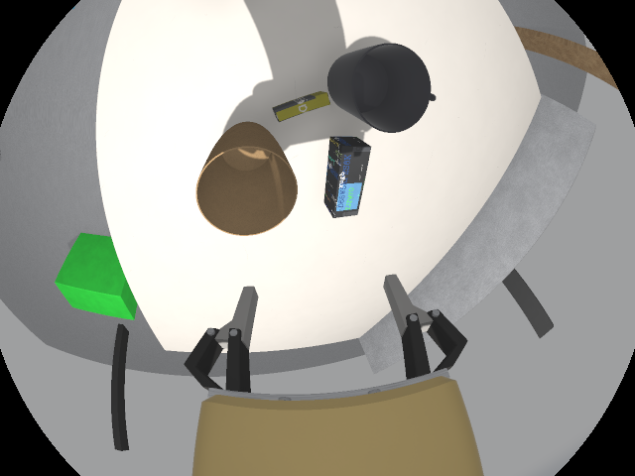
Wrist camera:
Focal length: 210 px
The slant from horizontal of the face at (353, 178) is 0°.
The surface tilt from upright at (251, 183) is 4°.
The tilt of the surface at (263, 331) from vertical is 90°.
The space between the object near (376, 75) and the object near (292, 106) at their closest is 9 mm.
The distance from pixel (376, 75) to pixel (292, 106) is 127 mm.
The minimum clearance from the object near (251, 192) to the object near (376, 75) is 81 mm.
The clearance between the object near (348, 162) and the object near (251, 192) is 73 mm.
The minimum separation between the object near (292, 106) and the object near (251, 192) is 15 mm.
